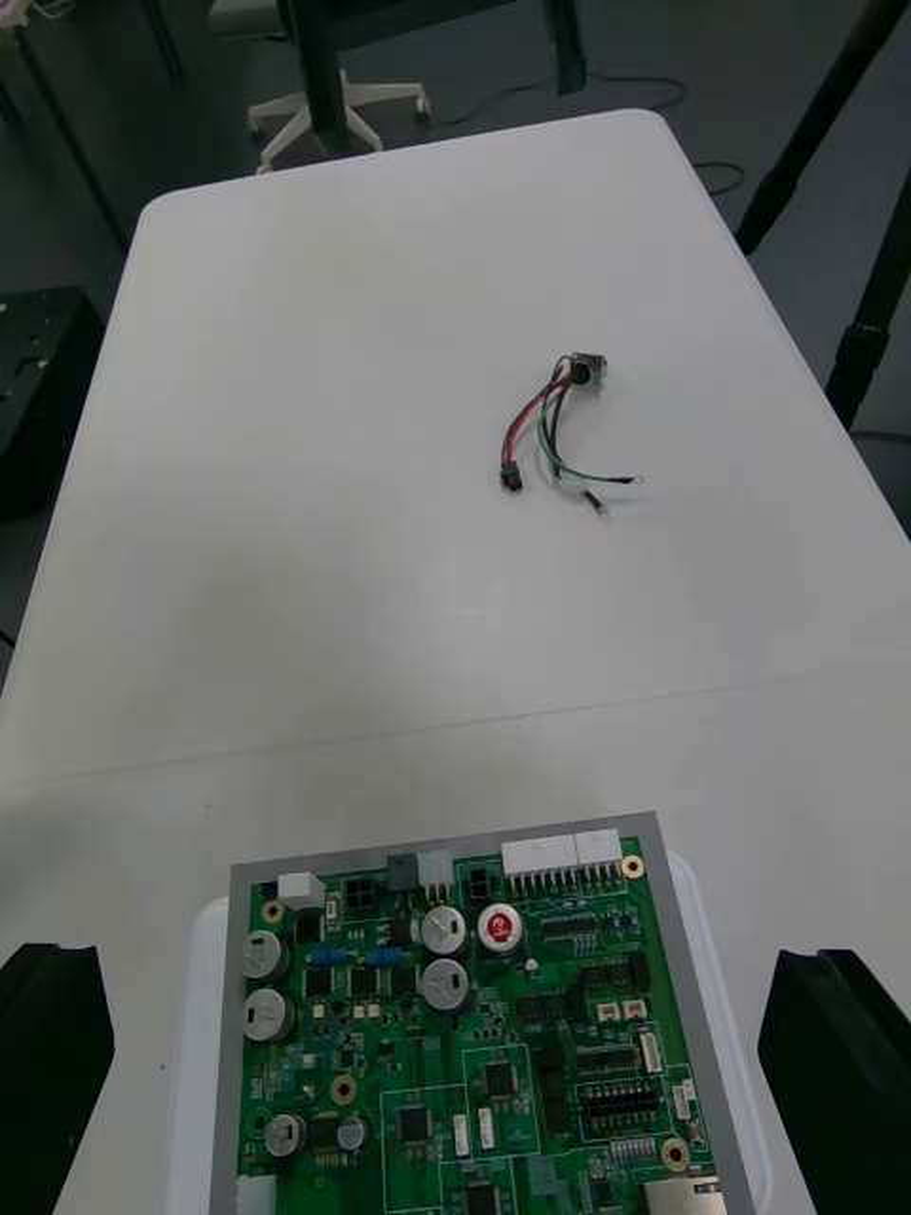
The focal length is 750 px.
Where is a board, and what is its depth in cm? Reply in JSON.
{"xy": [574, 1060], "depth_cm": 28.4}
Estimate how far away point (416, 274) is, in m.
0.85
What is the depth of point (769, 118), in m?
2.57
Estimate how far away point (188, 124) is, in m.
3.02
